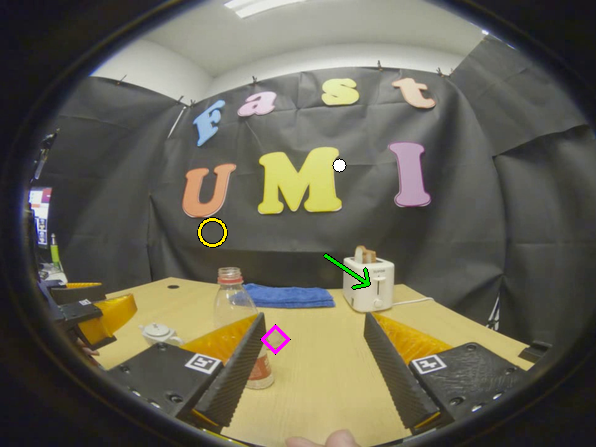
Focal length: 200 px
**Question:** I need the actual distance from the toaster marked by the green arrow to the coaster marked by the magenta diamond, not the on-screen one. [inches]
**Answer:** 12.0 in

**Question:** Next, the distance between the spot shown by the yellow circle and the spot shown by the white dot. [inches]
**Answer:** 26.7 in

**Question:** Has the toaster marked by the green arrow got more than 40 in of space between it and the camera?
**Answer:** no

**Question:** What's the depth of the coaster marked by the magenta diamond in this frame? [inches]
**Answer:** 15.3 in

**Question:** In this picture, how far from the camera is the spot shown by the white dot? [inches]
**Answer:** 31.8 in

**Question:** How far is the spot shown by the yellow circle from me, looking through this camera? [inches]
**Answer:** 35.3 in

